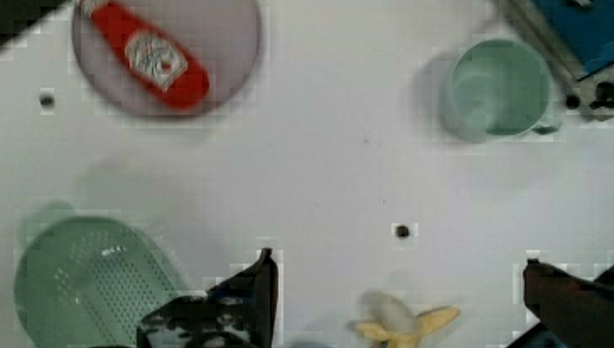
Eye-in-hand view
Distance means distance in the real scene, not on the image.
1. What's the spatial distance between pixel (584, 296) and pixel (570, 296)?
Around 0.6 cm.
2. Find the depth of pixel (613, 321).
Around 12.5 cm.
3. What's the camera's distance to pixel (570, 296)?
Around 14.4 cm.
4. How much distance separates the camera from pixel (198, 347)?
Around 10.0 cm.
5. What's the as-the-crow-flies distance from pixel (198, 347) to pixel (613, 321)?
Around 9.7 cm.
